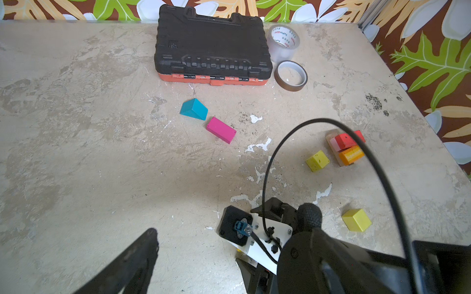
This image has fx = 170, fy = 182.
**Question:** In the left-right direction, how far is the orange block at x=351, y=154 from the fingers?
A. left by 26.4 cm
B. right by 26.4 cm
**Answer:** B

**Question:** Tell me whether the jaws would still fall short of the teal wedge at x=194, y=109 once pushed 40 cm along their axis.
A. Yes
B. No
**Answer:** B

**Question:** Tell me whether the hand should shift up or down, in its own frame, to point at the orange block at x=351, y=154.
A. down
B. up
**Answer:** A

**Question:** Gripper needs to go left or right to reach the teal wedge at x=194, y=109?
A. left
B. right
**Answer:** A

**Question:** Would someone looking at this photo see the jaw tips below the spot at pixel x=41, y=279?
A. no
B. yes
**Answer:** A

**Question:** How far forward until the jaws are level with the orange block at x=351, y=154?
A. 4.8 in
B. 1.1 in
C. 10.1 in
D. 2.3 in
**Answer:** C

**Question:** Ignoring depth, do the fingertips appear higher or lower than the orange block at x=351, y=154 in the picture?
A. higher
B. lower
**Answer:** B

